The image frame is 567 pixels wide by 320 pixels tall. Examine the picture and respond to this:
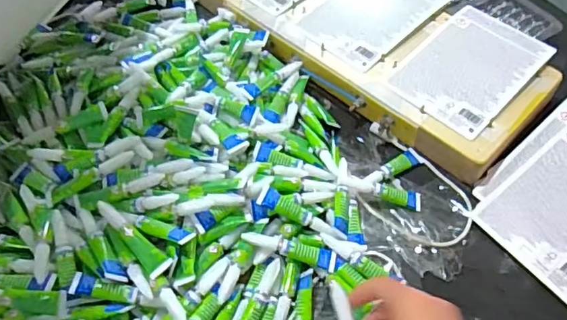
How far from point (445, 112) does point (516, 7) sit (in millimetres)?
248

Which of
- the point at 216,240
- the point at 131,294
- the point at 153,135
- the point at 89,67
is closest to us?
the point at 131,294

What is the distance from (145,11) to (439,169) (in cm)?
41.0

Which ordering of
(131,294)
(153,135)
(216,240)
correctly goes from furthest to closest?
1. (153,135)
2. (216,240)
3. (131,294)

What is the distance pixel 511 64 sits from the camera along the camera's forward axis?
0.541 metres

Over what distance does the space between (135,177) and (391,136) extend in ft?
0.841

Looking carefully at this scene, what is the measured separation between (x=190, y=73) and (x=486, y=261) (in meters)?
0.358

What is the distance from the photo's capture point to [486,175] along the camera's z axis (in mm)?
505

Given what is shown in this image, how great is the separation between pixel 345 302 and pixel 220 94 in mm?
261

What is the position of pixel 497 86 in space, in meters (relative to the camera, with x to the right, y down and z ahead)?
(0.221, -0.076, 0.528)

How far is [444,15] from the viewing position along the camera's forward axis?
59.9 centimetres

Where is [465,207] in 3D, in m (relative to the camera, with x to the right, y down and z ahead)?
(0.174, 0.045, 0.491)

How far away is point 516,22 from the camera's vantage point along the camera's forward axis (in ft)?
2.154

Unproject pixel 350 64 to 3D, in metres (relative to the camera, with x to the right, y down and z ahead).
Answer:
(0.073, -0.104, 0.561)

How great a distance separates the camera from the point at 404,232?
0.479m

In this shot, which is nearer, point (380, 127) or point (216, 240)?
point (216, 240)

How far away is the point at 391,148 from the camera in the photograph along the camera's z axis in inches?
21.25

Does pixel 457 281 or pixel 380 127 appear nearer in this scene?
pixel 457 281

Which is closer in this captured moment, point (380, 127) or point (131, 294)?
point (131, 294)

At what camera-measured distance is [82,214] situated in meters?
0.450

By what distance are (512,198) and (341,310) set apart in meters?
0.215

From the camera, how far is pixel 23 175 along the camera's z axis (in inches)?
19.15

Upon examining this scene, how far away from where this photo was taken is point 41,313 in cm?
40.4
